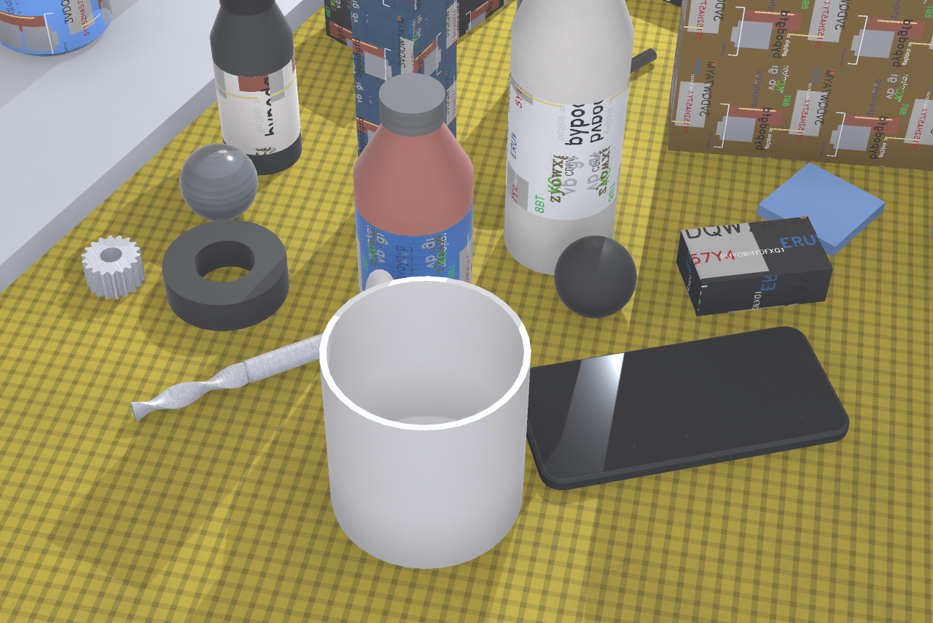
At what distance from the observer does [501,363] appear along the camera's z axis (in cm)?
71.3

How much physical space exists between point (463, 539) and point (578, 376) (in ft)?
0.40

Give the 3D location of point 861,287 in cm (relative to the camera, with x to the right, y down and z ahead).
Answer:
(21.1, -1.3, 83.8)

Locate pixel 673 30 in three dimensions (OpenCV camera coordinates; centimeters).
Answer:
(13.2, -18.0, 100.2)

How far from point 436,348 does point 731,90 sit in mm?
263

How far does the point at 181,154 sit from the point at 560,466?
1.041 feet

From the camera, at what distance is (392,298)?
70.3cm

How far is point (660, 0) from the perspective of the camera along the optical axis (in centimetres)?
102.6

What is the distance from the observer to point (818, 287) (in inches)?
32.27

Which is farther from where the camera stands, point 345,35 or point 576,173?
point 345,35

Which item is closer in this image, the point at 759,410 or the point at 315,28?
the point at 759,410

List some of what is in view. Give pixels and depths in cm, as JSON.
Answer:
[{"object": "mug", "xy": [425, 379], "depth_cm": 74.6}, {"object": "gear", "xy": [113, 267], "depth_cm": 81.7}]

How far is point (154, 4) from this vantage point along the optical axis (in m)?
0.99

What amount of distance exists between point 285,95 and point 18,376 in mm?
213

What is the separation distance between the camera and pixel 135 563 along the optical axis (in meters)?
0.71

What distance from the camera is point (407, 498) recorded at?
67.1cm

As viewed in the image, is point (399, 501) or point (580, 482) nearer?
point (399, 501)

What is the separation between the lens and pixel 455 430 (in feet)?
2.10
